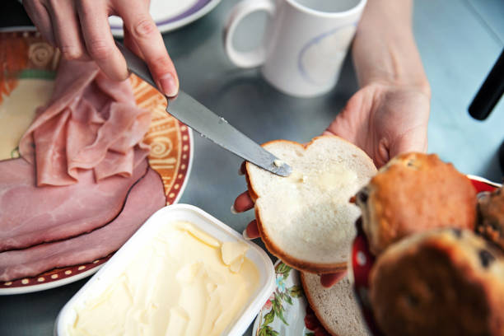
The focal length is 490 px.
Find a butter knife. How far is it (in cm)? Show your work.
Location: (209, 122)
Edge pixels: (115, 43), (288, 175)
Apparent size = sqrt((288 - 115)^2 + (175 - 43)^2) = 218 px
Physical size: about 17.0 cm
Distance from the camera = focal length * physical size / apparent size = 490 * 17.0 / 218 = 38.2 cm
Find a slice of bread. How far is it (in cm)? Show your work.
Location: (310, 202)
Edge pixels: (297, 268), (324, 136)
Apparent size = sqrt((324 - 297)^2 + (268 - 136)^2) = 135 px
Physical size: about 10.0 cm
Distance from the camera = focal length * physical size / apparent size = 490 * 10.0 / 135 = 36.3 cm
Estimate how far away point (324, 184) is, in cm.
36.8
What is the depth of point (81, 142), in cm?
42.7
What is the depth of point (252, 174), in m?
0.378
